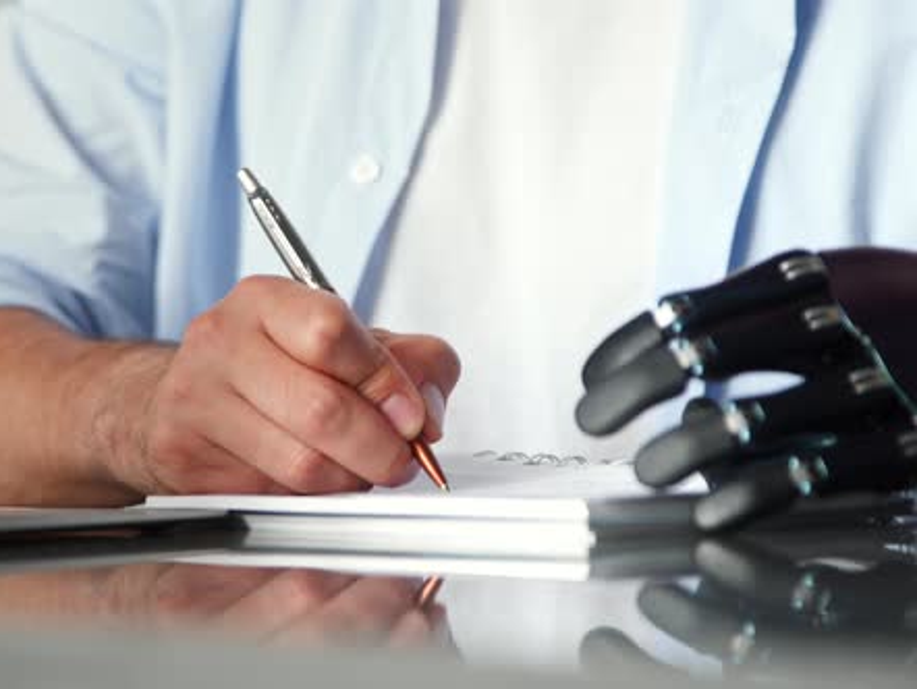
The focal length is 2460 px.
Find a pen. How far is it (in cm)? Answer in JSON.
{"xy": [312, 281], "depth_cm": 84.7}
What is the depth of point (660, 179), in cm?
105.3
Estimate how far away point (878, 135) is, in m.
1.029
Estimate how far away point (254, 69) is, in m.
1.178
